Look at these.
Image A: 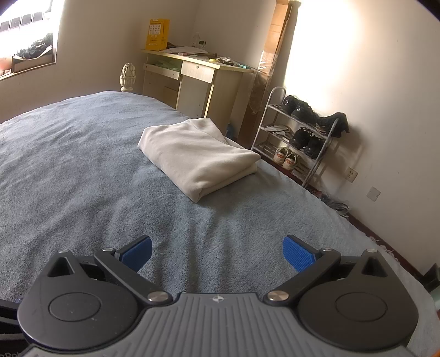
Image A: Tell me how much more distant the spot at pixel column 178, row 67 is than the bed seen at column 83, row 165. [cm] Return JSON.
{"value_cm": 83.0}
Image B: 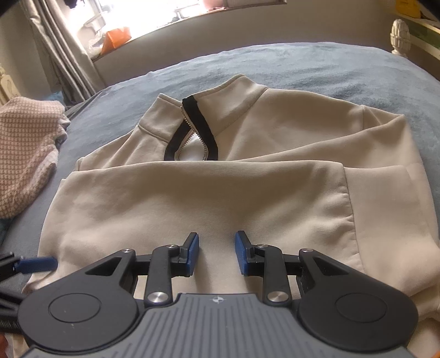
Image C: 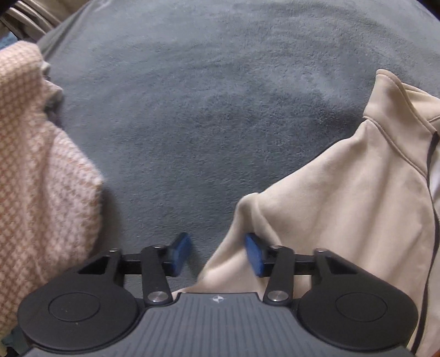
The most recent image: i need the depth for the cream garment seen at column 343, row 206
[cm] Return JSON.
{"value_cm": 11.9}
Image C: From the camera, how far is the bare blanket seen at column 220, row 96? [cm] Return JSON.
{"value_cm": 17.2}
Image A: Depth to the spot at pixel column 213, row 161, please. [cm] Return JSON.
{"value_cm": 45.1}
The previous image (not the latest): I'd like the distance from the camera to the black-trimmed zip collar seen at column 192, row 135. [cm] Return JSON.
{"value_cm": 25.6}
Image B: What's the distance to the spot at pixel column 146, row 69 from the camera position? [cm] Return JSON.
{"value_cm": 120.3}
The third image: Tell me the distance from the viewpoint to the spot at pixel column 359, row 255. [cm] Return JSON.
{"value_cm": 11.4}
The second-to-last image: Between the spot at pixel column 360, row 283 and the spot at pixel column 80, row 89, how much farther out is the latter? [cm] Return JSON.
{"value_cm": 104.6}
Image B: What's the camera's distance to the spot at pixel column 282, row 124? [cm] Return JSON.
{"value_cm": 21.0}
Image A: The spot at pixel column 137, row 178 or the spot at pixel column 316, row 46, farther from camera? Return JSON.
{"value": "spot at pixel column 316, row 46"}
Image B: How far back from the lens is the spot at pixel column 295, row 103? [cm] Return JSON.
{"value_cm": 20.9}
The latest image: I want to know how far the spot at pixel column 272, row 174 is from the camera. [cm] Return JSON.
{"value_cm": 15.8}
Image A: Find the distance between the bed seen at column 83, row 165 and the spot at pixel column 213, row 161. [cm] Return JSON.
{"value_cm": 31.2}
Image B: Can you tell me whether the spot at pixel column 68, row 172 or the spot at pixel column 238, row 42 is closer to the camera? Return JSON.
{"value": "spot at pixel column 68, row 172"}
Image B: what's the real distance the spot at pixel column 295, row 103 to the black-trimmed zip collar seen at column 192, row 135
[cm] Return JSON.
{"value_cm": 13.3}
